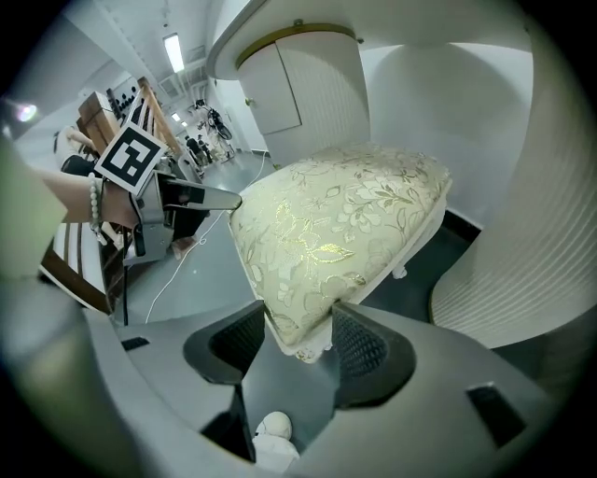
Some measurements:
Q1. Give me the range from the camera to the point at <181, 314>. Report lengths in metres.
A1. Approximately 0.529 metres.

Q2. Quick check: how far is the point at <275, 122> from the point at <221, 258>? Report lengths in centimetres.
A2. Approximately 72.1 centimetres.

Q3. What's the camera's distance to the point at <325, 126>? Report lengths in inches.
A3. Approximately 12.8 inches.

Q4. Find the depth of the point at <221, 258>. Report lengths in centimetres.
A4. Approximately 74.8 centimetres.

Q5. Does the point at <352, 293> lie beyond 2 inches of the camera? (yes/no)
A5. Yes.

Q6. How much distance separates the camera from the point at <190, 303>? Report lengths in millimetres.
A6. Approximately 566 millimetres.

